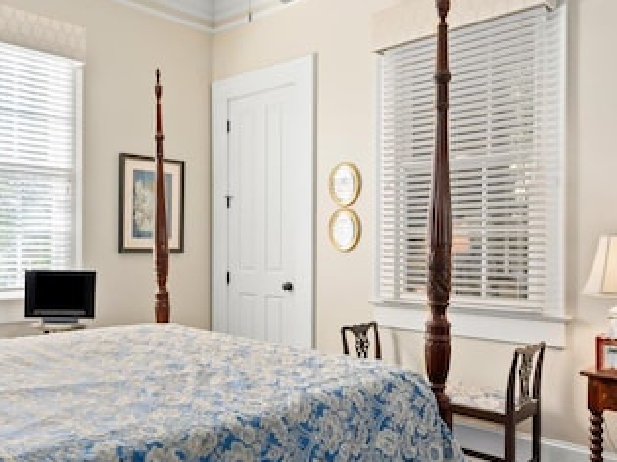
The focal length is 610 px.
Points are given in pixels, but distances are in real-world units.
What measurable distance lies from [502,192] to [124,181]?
2.56 metres

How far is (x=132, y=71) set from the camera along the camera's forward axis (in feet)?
14.7

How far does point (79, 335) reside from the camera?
2413mm

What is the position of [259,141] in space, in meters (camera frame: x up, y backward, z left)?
(0.70, -4.78, 0.41)

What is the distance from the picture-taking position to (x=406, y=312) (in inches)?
157

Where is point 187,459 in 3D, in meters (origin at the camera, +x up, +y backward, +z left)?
(-0.49, -1.26, 0.26)

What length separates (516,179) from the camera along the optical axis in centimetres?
360

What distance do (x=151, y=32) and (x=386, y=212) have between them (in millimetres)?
2300

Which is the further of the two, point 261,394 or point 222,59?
point 222,59

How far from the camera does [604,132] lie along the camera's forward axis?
3343 mm

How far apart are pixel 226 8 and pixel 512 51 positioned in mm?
2412

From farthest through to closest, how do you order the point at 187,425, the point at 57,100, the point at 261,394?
the point at 57,100
the point at 261,394
the point at 187,425

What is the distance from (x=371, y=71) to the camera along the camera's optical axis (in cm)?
420

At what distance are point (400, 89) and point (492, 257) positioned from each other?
122 cm

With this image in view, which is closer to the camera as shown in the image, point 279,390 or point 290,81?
point 279,390

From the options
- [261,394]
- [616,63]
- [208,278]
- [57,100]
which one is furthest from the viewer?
[208,278]

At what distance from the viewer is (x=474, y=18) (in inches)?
143

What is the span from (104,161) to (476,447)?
10.1ft

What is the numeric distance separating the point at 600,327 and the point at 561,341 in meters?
0.20

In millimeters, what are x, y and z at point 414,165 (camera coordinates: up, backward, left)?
(413, -4006, -638)

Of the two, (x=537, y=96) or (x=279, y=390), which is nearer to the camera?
(x=279, y=390)

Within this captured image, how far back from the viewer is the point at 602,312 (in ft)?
10.9

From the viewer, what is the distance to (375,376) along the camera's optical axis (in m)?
1.89
